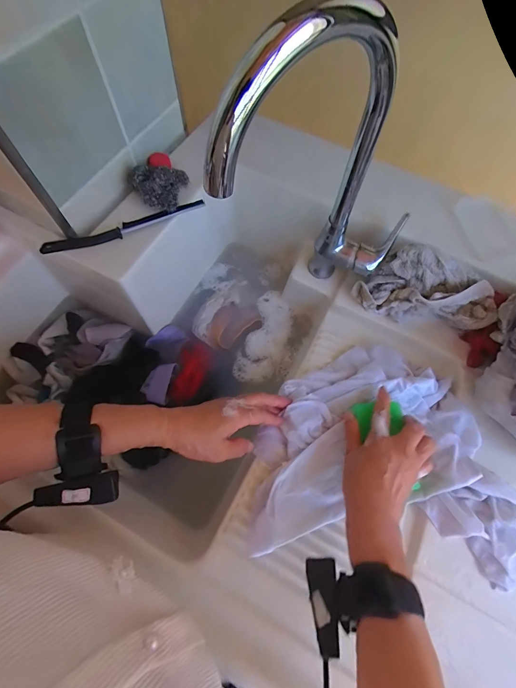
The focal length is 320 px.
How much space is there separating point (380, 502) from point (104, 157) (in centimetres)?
49.4

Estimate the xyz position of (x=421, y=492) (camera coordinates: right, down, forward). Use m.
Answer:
(0.194, 0.176, 0.386)

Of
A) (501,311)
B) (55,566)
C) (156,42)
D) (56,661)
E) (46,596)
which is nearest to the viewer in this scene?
(56,661)

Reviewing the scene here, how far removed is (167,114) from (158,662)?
562 mm

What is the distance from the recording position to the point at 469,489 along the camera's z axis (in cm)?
37.8

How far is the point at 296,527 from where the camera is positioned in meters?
0.364

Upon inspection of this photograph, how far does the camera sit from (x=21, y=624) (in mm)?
177

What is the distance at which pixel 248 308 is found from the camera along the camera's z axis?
1.877 ft

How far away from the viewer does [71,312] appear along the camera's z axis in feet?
1.820

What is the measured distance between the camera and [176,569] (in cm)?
34.8

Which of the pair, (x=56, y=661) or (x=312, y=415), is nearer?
(x=56, y=661)

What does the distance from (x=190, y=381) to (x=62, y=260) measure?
0.800ft

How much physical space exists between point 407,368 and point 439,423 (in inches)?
3.07

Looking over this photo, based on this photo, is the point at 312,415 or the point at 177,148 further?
the point at 177,148

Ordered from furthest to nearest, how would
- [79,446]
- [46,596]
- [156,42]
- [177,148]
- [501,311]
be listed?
1. [177,148]
2. [501,311]
3. [156,42]
4. [79,446]
5. [46,596]

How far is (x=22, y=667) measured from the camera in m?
0.161

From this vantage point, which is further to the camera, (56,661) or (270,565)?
(270,565)

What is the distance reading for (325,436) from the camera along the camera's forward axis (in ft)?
1.351

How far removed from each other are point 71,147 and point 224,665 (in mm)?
553

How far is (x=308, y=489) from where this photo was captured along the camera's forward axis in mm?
379

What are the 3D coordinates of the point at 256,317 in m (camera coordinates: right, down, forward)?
(-0.002, -0.047, 0.564)

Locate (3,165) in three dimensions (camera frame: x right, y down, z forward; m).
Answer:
(-0.265, -0.186, 0.335)

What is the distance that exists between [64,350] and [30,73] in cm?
39.0
